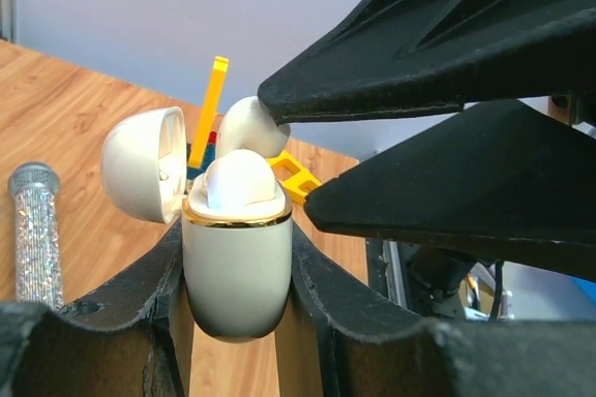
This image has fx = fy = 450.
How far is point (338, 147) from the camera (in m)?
0.85
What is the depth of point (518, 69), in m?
0.08
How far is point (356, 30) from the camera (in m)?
0.11
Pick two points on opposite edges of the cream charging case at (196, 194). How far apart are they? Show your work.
Actual size ≈ 5.0 cm
Endpoints: (140, 114), (281, 315)
Size in the image = √((281 - 140)² + (315 - 114)²) = 246 px
